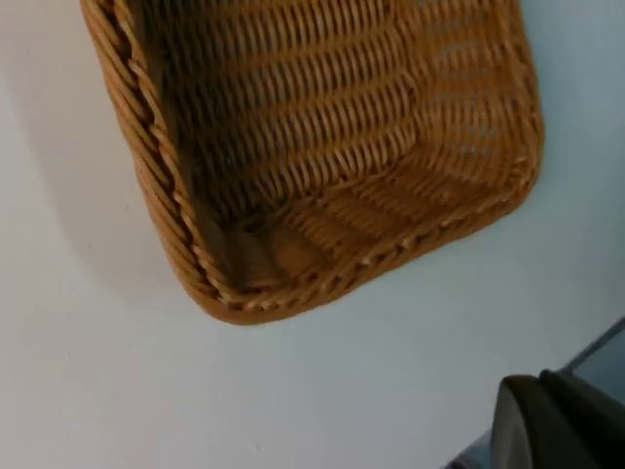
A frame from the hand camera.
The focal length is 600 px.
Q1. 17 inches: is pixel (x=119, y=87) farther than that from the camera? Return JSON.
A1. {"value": false}

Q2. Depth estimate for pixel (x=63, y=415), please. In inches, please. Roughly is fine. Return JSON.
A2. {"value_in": 11}

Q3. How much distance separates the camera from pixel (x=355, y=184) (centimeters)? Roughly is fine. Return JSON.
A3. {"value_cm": 33}

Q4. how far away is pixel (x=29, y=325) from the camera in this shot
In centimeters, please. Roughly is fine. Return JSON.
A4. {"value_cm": 26}

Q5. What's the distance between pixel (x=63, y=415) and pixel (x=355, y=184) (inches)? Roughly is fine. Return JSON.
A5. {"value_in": 7}

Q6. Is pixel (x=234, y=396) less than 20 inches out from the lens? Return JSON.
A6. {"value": true}

